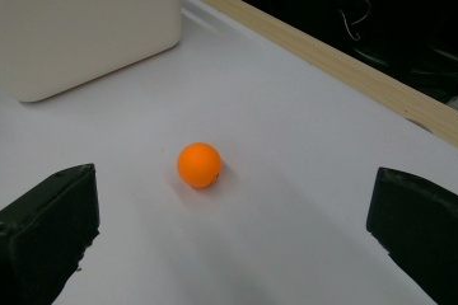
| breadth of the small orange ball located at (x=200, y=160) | 0.037 meters |
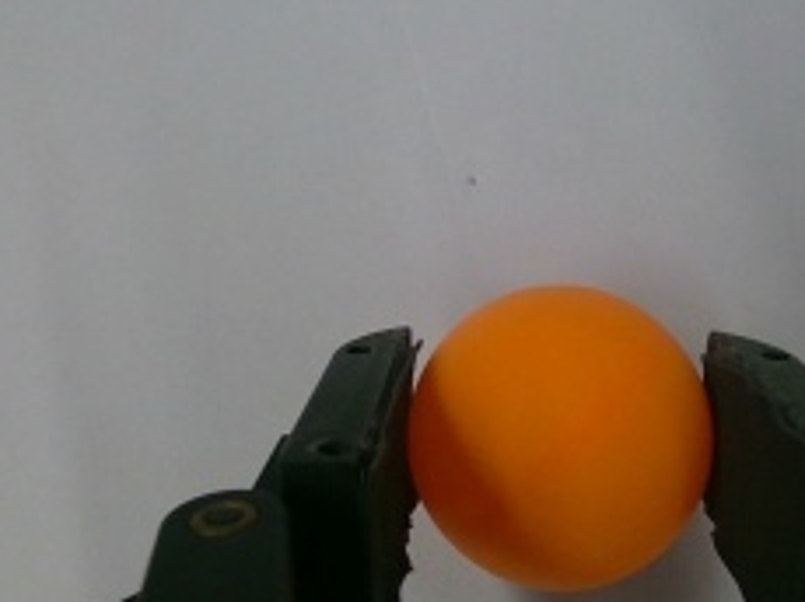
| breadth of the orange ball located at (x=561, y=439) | 0.032 meters |
